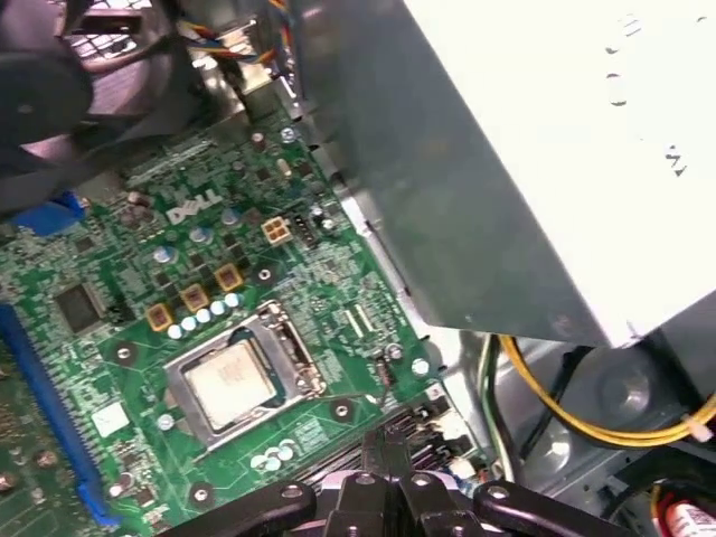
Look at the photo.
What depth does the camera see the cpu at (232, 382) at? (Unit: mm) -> ~204 millimetres
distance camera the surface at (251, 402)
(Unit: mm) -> ~204 millimetres
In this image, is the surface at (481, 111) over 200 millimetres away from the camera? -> no
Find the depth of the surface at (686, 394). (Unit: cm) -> ~22.7 centimetres
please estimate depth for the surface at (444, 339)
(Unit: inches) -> ~8.9 inches
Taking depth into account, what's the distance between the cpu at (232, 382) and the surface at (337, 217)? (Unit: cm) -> ~9.3 centimetres
